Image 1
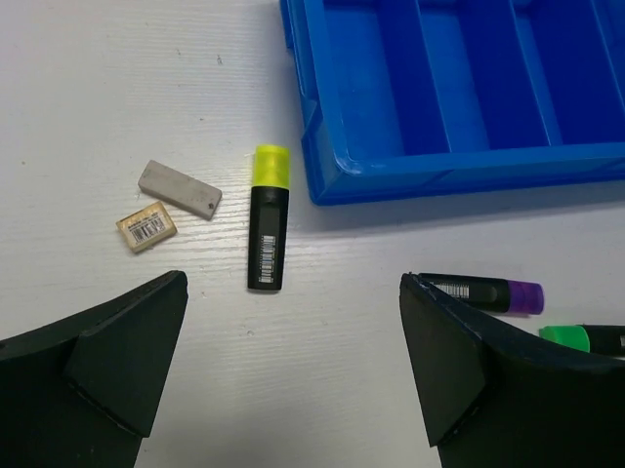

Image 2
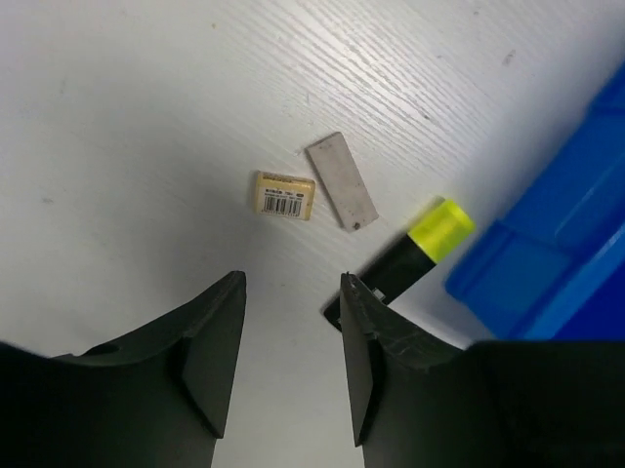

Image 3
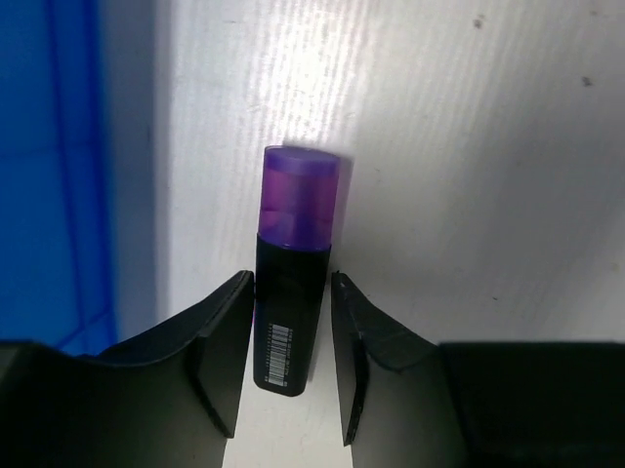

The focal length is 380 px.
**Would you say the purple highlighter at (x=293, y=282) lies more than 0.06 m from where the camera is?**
yes

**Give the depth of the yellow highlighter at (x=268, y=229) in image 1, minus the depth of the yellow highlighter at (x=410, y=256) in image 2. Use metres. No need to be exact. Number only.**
0.04

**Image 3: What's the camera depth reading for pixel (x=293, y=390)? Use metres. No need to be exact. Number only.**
0.17

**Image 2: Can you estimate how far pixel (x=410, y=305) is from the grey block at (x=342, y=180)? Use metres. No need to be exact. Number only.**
0.10

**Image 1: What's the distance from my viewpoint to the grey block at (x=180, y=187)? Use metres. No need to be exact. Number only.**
0.27

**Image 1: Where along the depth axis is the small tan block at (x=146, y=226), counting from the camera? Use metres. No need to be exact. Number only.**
0.26

